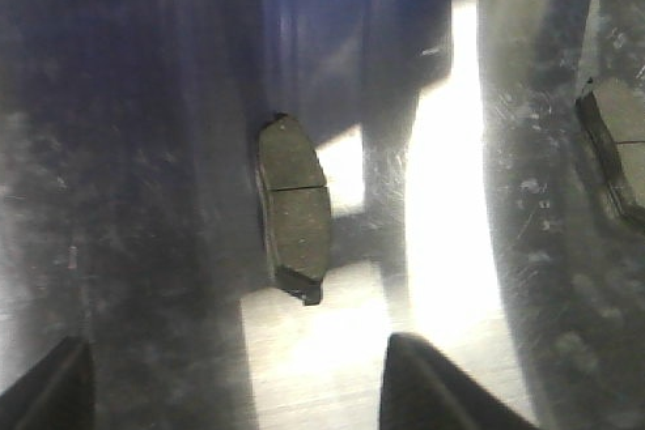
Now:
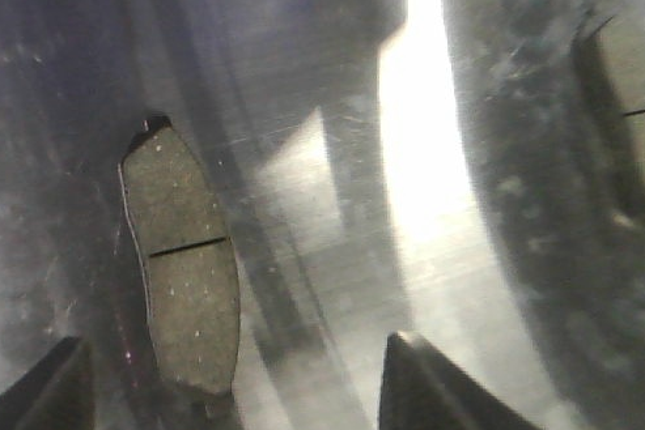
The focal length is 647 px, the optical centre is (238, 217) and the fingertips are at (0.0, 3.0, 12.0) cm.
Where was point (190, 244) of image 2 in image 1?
[300, 186]
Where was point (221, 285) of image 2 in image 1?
[320, 213]
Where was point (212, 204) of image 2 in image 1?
[316, 164]
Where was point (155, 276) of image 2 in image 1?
[275, 202]
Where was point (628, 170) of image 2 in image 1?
[618, 180]
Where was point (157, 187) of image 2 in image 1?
[280, 150]
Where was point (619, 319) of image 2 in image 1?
[613, 283]
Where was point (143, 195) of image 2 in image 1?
[270, 153]
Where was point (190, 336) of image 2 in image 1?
[297, 241]
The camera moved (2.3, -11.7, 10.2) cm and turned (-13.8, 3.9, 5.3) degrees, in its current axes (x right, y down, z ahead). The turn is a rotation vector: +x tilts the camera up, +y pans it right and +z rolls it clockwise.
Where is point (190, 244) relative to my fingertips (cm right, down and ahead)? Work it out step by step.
In image 1: (300, 186)
Lens distortion: small
Without the rotation = (300, 186) rotated by (13.8, -3.9, -5.3) degrees = (247, 22)
Shift in y = 22 - 244 = -222 px
Pixels from centre = 22 - 217 = -195 px
Depth = (focal length · move down - pixels from centre · move ahead) / shift = (647 · (-11.7) - (-195) · 10.2) / (-222) = (-7569.9 - (-1989)) / (-222) = -5580.9 / (-222) = 25.1 cm
Right of the camera = (x - centre x) · depth / focal length = (190 - 238) · 25.1 / 647 = -1.9 cm
Down from the camera = (y - centre y) · depth / focal length = (244 - 217) · 25.1 / 647 = 1.0 cm
From the fingertips = (right, down, depth) - fingertips = (-1.9, 1.0, 25.1) - (0.0, 3.0, 12.0) = (-1.9, -2.0, 13.1) cm
If I closed now, would that point be between the fingertips? no
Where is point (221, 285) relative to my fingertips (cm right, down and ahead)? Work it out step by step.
In image 1: (320, 213)
Lens distortion: small
Without the rotation = (320, 213) rotated by (13.8, -3.9, -5.3) degrees = (269, 49)
Shift in y = 49 - 285 = -236 px
Pixels from centre = 49 - 217 = -168 px
Depth = (focal length · move down - pixels from centre · move ahead) / shift = (647 · (-11.7) - (-168) · 10.2) / (-236) = (-7569.9 - (-1713.6)) / (-236) = -5856.3 / (-236) = 24.8 cm
Right of the camera = (x - centre x) · depth / focal length = (221 - 238) · 24.8 / 647 = -0.7 cm
Down from the camera = (y - centre y) · depth / focal length = (285 - 217) · 24.8 / 647 = 2.6 cm
From the fingertips = (right, down, depth) - fingertips = (-0.7, 2.6, 24.8) - (0.0, 3.0, 12.0) = (-0.7, -0.4, 12.8) cm
If I closed now, would that point be between the fingertips? no
